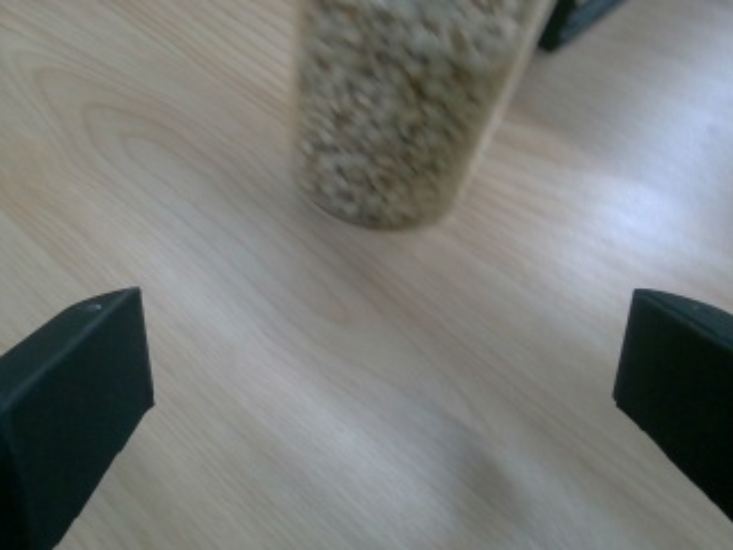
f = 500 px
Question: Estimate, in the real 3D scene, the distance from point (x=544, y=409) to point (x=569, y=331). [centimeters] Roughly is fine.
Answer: about 3 centimetres

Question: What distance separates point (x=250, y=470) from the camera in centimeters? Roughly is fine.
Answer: about 12 centimetres

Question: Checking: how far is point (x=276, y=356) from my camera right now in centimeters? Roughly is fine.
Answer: about 14 centimetres

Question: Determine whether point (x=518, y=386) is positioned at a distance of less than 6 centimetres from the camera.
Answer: no

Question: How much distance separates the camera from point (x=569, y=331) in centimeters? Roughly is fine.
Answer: about 16 centimetres

